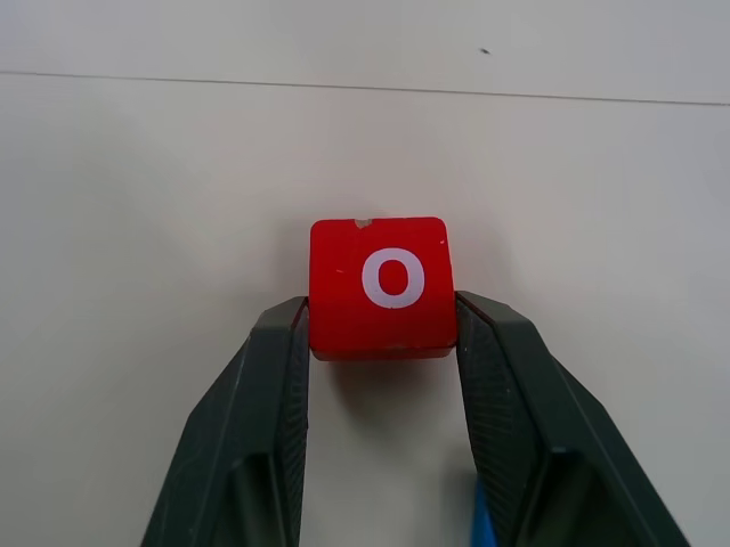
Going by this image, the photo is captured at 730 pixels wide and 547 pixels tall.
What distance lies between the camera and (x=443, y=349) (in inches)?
3.71

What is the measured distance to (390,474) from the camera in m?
0.100

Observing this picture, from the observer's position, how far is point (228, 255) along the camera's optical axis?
127mm

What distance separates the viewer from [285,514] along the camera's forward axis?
6.6 cm

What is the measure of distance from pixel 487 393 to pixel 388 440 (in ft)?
0.122

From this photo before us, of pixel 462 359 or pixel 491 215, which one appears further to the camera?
pixel 491 215

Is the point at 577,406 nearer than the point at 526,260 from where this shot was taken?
Yes

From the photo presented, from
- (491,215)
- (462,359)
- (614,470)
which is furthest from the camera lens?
(491,215)

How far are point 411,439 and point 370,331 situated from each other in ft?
0.097

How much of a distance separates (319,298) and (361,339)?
0.50 inches

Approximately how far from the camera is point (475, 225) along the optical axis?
0.129 metres

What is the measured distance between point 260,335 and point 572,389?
1.90 inches

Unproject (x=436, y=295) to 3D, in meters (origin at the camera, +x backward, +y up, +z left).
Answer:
(-0.097, -0.005, -0.017)

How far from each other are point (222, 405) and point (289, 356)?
0.040 ft

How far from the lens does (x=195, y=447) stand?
6.0 cm

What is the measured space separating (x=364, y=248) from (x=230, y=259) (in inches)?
1.78

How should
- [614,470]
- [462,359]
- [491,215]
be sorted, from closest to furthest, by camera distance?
[614,470], [462,359], [491,215]

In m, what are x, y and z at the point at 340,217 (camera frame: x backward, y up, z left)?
(-0.132, 0.016, 0.005)

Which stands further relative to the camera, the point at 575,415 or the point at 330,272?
the point at 330,272

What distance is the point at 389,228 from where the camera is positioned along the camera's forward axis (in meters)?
0.103

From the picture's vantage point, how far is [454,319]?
95 millimetres

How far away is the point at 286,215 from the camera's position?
13.3 cm

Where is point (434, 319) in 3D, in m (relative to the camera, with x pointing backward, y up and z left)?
(-0.095, -0.010, -0.016)
